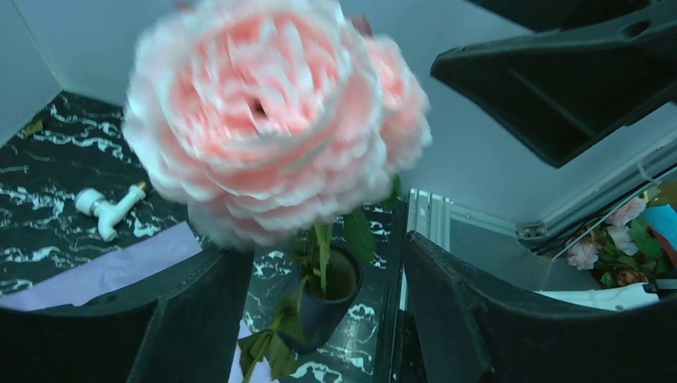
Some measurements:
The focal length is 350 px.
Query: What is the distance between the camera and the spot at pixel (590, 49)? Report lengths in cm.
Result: 13.3 cm.
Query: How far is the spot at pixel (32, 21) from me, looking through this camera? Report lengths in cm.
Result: 57.2 cm.
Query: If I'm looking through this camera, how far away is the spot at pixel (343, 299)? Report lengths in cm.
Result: 35.3 cm.
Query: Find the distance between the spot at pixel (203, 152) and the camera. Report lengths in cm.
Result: 8.3 cm.
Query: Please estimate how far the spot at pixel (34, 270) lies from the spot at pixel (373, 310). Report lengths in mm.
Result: 514 mm.
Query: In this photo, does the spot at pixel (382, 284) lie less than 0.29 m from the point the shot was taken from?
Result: No.
